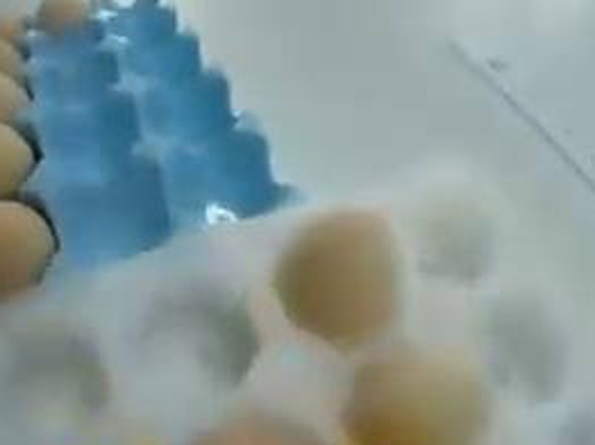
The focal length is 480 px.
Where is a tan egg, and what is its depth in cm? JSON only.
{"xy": [339, 273], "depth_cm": 14.6}
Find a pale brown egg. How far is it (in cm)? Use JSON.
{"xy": [418, 400], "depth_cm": 12.2}
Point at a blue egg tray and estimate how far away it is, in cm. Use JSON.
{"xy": [132, 126], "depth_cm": 21.4}
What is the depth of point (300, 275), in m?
0.152
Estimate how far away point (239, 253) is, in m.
0.166
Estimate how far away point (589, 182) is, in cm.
24.5
